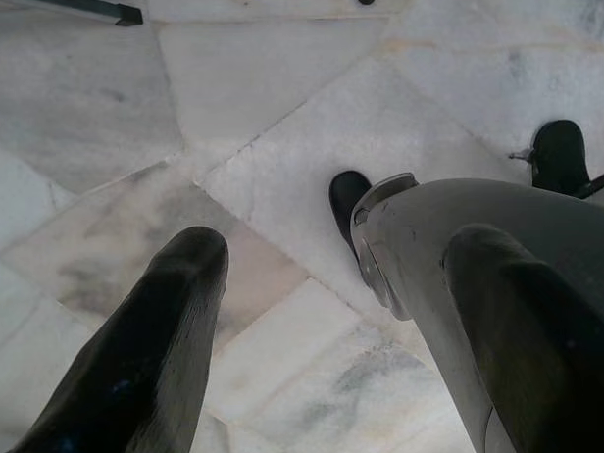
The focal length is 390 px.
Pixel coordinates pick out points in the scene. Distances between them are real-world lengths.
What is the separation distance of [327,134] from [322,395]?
42.3 centimetres

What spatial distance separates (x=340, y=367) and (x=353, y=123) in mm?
387

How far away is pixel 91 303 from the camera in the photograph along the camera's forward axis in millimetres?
641

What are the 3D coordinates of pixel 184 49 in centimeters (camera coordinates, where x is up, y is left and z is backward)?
(25.1, 16.5, -56.2)

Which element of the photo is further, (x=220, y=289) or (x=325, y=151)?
(x=325, y=151)

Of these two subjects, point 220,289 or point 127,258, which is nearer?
point 220,289

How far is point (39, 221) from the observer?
618mm

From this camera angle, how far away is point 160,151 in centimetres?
59.0

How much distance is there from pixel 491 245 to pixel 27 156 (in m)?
0.695

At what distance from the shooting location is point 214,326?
0.317 feet

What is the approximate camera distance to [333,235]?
23.80 inches

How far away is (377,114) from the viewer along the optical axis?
574 mm

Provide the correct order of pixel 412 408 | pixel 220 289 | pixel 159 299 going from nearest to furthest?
1. pixel 159 299
2. pixel 220 289
3. pixel 412 408

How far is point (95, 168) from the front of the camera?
599 mm

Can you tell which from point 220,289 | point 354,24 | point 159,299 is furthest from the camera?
point 354,24

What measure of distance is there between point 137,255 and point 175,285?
1.967 ft

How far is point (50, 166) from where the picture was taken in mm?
602

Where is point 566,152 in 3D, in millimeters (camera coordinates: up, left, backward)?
(109, -390, -570)

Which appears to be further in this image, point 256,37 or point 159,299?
point 256,37

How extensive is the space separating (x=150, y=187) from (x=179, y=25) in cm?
23.4

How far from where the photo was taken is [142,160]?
0.594 m

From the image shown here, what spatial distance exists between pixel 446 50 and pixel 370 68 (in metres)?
0.111

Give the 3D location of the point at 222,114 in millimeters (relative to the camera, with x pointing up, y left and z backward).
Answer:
(163, 115, -578)
